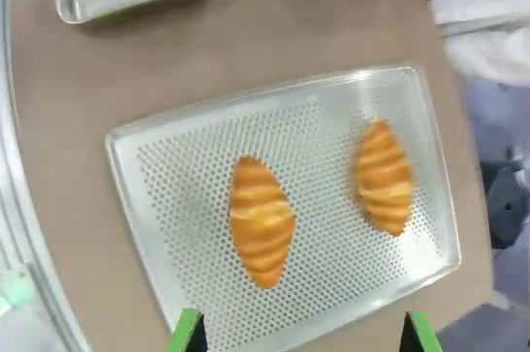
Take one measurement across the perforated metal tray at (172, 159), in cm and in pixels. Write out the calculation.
True span ~ 31.0 cm
Edge pixels: (258, 91), (329, 331)
Apparent span = sqrt((329 - 258)**2 + (331 - 91)**2) = 250 px
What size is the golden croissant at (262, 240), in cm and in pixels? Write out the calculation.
True span ~ 13.5 cm
Edge pixels: (262, 164), (262, 287)
Apparent span = 287 - 164 = 123 px
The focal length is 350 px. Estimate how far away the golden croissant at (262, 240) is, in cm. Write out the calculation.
Depth = focal length * true span / apparent span = 350 * 13.5 / 123 = 38.4 cm
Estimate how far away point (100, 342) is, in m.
0.351
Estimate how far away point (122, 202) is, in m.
0.339
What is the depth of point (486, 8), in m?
0.416
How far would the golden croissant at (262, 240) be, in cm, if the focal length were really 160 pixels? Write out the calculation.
Depth = focal length * true span / apparent span = 160 * 13.5 / 123 = 17.6 cm
